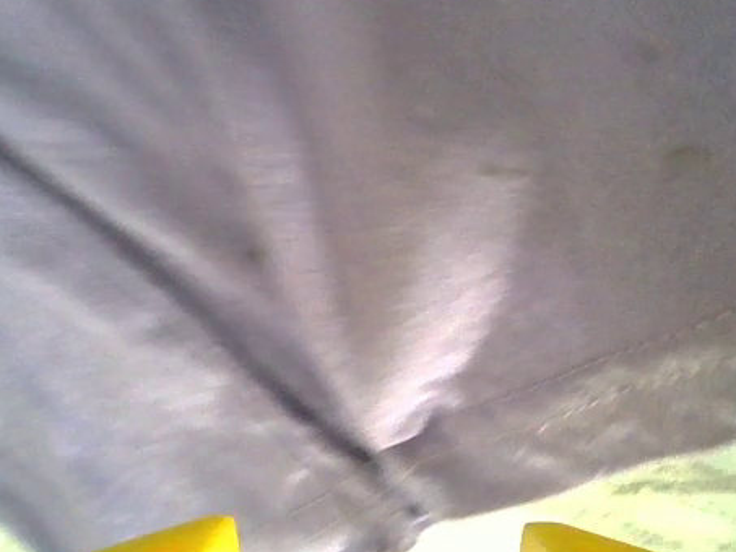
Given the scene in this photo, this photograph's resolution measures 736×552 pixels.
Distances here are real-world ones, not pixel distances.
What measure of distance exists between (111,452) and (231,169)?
0.102 m

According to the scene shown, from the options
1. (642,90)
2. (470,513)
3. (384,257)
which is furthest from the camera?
(470,513)

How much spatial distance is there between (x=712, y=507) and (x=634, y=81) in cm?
8.1

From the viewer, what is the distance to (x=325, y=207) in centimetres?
11.9

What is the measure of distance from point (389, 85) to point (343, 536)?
0.112m

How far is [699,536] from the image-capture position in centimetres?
12.2

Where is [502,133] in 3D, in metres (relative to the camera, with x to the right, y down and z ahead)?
(0.021, -0.022, 0.101)

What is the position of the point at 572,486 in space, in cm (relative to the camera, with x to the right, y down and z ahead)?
(4.1, 4.3, 12.6)

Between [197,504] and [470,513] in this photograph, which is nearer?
[470,513]

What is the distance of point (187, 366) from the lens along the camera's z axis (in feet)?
0.495

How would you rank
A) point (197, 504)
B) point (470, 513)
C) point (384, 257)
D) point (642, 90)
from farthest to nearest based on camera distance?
point (197, 504), point (470, 513), point (384, 257), point (642, 90)

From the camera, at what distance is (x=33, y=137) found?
135mm

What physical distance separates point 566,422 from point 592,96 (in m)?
0.061

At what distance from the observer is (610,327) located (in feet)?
0.359

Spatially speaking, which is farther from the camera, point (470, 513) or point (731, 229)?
point (470, 513)

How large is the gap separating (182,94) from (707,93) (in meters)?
0.086

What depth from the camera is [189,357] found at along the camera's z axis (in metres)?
0.150

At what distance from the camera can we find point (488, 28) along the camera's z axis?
95 mm

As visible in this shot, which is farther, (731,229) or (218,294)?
(218,294)

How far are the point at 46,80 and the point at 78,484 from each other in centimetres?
12.4

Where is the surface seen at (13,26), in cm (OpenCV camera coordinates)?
(-6.8, -4.8, 12.4)

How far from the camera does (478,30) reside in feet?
0.315

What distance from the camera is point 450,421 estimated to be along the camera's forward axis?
13.0cm
